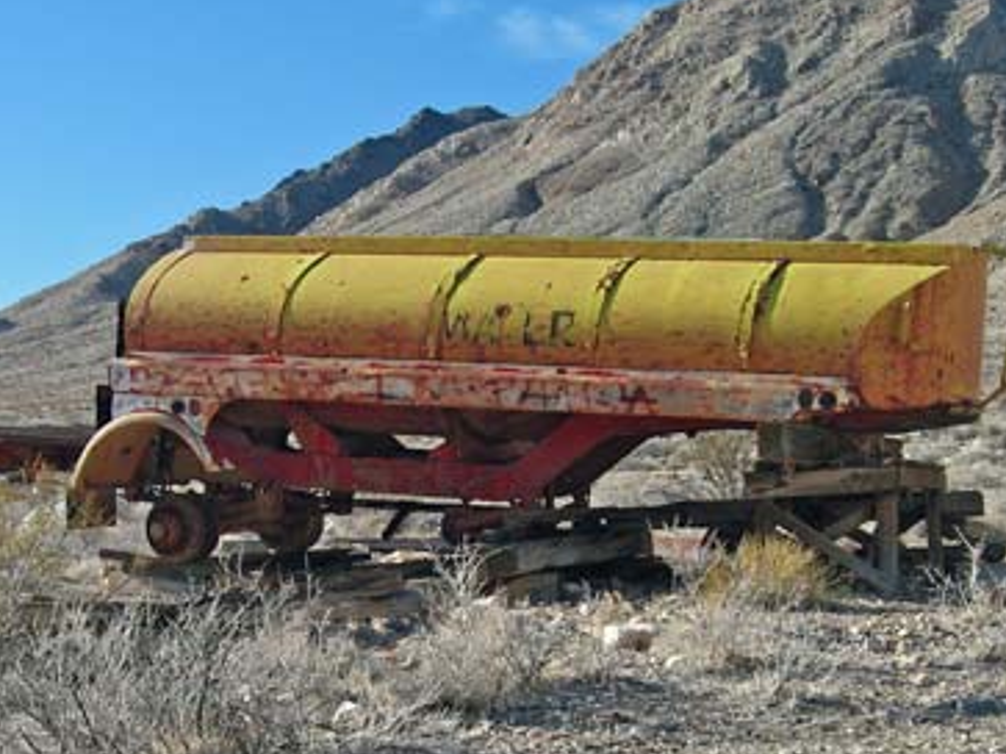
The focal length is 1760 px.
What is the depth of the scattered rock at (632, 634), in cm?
894.5
